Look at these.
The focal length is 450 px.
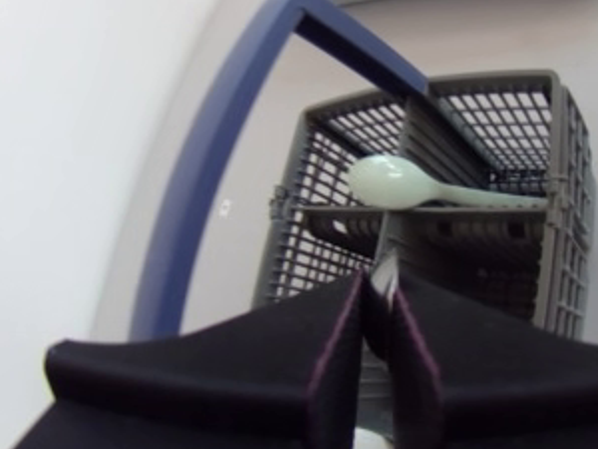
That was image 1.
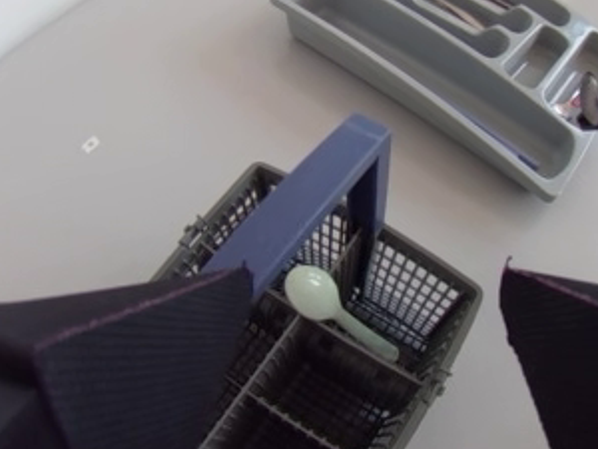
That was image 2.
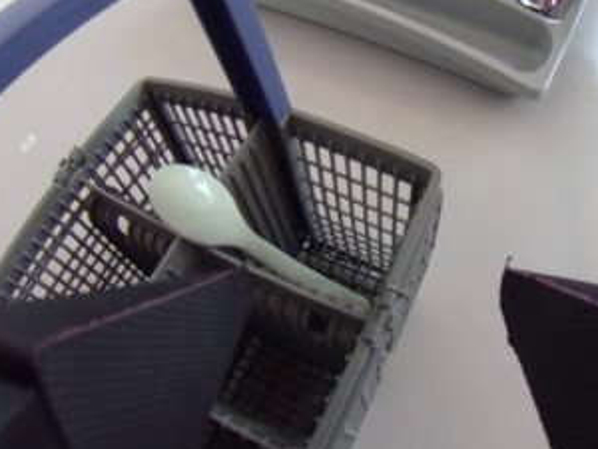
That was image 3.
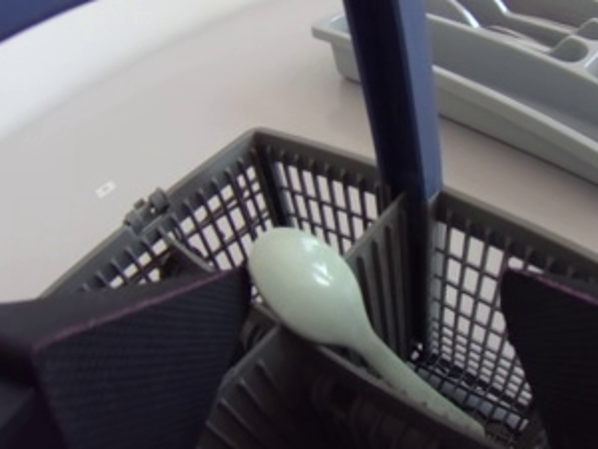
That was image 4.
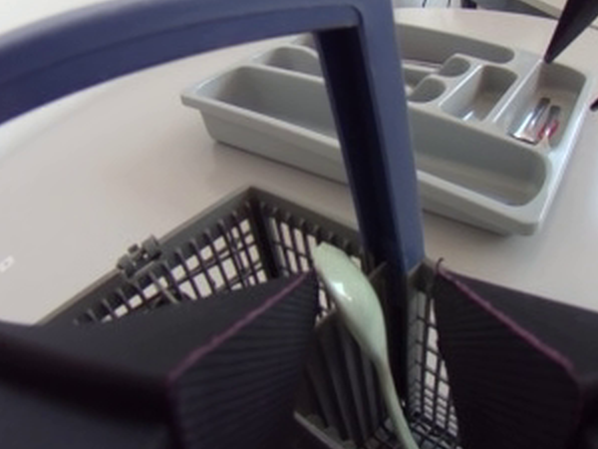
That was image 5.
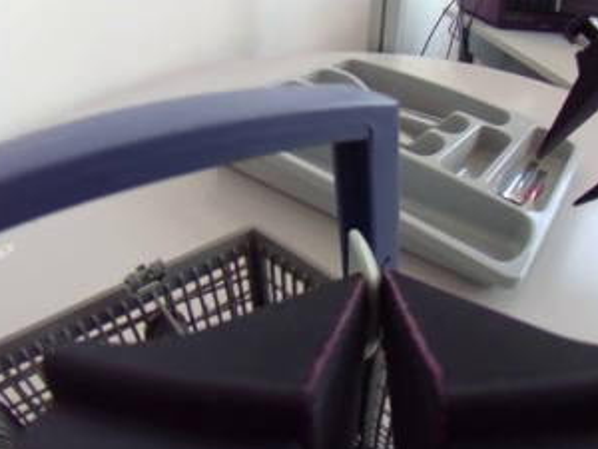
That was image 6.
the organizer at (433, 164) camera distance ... 39.5 centimeters
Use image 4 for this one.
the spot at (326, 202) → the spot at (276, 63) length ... 37.3 centimeters
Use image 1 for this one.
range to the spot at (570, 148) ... 15.7 centimeters
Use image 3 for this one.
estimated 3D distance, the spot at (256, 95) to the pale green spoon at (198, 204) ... 4.5 centimeters
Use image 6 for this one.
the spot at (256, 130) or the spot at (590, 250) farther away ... the spot at (590, 250)
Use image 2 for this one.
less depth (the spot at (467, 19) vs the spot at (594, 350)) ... the spot at (594, 350)
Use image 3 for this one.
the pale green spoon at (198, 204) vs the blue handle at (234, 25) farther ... the pale green spoon
